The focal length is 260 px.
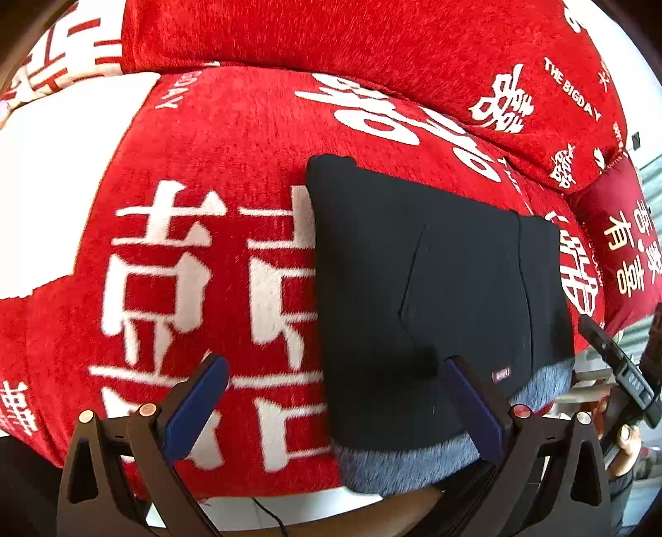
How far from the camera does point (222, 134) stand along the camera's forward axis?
190 millimetres

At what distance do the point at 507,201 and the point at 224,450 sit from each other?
1.586 feet

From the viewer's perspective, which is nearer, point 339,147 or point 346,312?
point 346,312

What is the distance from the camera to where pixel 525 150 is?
41.1 centimetres

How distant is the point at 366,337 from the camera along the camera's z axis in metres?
0.128

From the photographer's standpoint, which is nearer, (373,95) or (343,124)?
(343,124)

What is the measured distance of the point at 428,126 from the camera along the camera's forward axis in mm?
333

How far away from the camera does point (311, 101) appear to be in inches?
10.17

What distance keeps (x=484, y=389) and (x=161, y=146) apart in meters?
0.281

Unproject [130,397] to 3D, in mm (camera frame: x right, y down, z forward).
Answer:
(-123, 71, 107)

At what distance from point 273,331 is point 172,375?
0.070m

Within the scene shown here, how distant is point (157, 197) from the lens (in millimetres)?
149

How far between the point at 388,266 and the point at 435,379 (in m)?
0.067

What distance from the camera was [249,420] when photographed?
133mm

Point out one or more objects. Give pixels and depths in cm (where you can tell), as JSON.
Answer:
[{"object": "red back cushion", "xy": [372, 46]}, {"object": "black pants", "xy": [435, 298]}, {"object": "dark red pillow", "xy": [621, 231]}, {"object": "red seat cushion", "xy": [232, 149], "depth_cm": 18.6}]

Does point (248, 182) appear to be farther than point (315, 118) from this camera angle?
No

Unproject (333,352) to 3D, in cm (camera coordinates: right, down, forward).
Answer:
(0.1, 3.9, 13.5)

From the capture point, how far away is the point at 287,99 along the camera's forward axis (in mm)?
247
